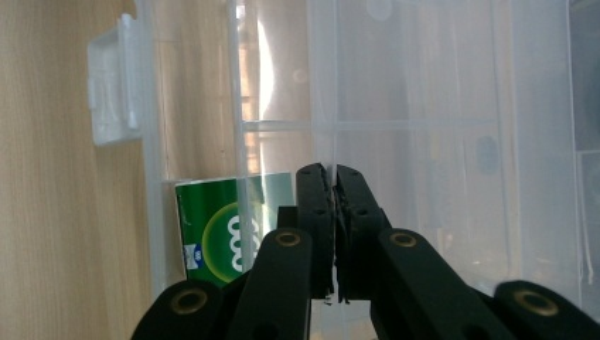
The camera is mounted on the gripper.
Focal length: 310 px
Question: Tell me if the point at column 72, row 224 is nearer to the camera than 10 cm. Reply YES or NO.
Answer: NO

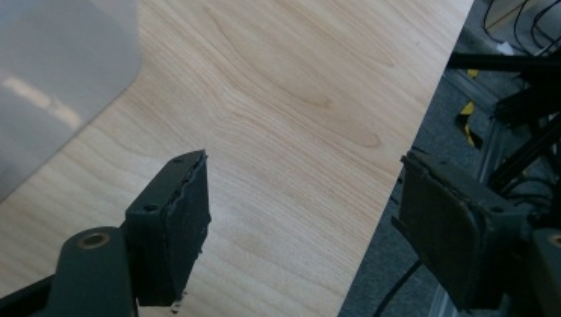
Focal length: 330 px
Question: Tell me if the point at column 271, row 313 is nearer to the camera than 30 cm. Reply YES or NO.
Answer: YES

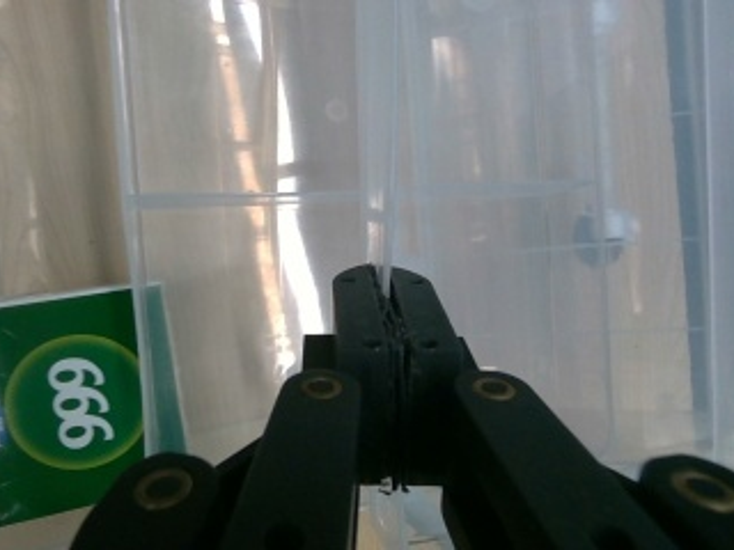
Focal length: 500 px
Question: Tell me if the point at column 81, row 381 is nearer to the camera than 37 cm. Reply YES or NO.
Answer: YES

